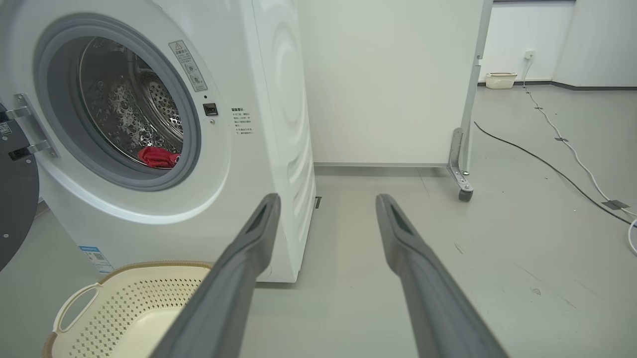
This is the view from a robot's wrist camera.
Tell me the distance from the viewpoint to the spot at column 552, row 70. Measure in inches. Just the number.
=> 97.8
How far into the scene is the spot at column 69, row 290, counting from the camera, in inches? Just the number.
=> 25.3
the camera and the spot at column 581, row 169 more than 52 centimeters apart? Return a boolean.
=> true
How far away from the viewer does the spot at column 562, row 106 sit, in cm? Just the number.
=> 179.5
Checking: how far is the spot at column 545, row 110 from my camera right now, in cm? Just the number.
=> 173.5
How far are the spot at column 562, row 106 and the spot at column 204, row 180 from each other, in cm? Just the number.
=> 254.7
